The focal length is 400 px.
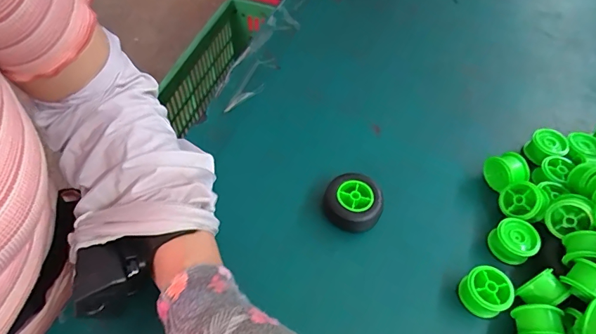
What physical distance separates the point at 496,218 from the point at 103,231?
1.058 ft

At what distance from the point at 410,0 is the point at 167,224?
1.639ft

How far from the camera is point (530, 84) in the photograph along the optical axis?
47.8 centimetres

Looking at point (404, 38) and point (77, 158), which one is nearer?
point (77, 158)

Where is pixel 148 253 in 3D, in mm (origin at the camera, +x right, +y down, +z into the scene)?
(-101, 59, 272)

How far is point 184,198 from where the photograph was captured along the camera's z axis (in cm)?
27.4

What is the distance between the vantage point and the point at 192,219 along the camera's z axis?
0.269 m

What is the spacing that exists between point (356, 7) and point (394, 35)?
0.244ft

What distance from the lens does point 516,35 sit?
55.4cm

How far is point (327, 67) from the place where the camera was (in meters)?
0.533

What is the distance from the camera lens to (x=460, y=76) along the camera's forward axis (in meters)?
0.516

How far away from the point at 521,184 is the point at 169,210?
29.3 centimetres

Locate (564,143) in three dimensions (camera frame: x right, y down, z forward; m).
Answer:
(0.262, -0.023, 0.397)

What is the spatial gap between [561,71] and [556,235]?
256mm

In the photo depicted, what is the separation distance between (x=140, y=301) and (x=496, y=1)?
24.06 inches

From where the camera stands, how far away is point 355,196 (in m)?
0.345

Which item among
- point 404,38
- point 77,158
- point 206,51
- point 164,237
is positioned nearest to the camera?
point 164,237

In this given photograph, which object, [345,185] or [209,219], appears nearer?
[209,219]

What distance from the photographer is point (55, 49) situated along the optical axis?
0.270 metres

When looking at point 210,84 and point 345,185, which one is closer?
point 345,185

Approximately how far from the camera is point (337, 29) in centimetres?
55.7

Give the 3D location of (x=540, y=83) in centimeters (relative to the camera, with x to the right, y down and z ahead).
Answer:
(28.6, -9.9, 47.6)

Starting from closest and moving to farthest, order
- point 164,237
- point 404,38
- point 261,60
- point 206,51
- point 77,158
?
point 164,237 → point 77,158 → point 261,60 → point 404,38 → point 206,51
